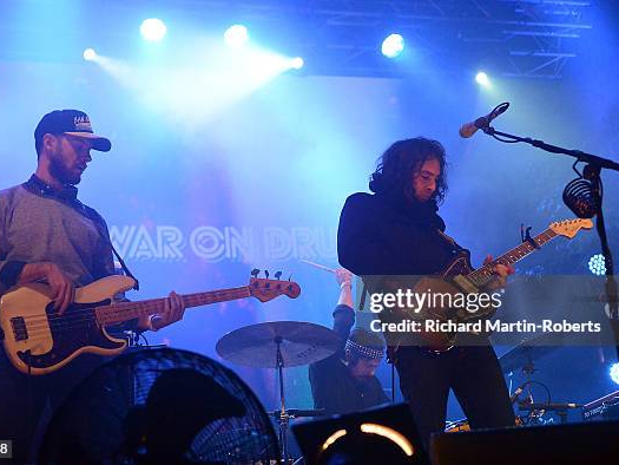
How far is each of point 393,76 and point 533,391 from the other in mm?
4041

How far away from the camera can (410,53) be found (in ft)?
30.2

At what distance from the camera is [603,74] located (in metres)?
9.33

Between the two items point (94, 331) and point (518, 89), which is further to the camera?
point (518, 89)

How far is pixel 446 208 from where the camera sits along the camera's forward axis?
30.1ft

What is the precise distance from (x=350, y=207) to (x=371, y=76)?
5.21m

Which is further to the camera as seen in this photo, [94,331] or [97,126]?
[97,126]

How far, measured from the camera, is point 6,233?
474 cm

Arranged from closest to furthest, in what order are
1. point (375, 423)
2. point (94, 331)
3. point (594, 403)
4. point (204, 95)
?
point (375, 423) < point (94, 331) < point (594, 403) < point (204, 95)

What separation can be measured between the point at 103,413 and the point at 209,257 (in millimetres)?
5827

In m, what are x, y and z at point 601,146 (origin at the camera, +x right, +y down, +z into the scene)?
(3.50, -1.02, 9.23)

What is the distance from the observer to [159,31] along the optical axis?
8.19 m

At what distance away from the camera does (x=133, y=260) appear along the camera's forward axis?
7.55 metres

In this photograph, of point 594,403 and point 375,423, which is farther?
point 594,403

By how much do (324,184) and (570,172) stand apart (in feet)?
9.90

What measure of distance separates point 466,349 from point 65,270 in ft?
8.12

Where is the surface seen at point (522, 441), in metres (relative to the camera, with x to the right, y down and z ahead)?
(0.67, 0.65, 2.40)

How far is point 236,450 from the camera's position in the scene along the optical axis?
2062mm

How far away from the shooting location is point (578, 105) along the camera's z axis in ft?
31.2

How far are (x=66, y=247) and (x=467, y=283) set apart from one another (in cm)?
247

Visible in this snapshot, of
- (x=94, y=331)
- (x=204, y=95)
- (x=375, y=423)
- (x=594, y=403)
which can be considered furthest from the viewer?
(x=204, y=95)

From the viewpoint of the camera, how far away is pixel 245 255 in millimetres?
7912

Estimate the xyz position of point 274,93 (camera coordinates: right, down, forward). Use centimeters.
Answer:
(-40, -158, 867)
